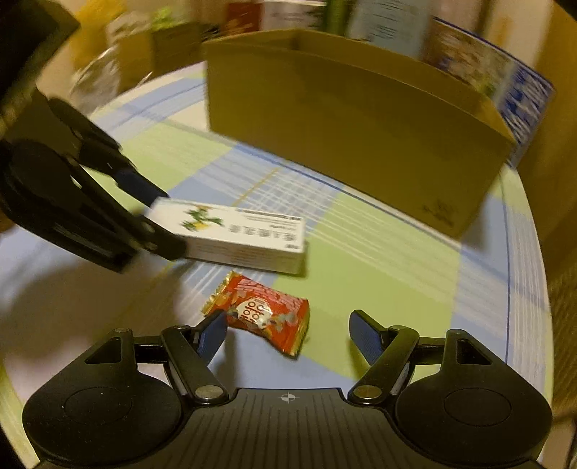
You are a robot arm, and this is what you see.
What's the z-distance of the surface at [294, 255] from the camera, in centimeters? 19.3 centimeters
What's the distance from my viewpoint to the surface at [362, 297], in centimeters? 20.4 centimeters
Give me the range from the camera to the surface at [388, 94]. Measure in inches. 7.5 inches
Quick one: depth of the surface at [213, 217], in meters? 0.202 meters
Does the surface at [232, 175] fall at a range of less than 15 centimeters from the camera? nope
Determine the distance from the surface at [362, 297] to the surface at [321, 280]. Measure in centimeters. 3.6 centimeters
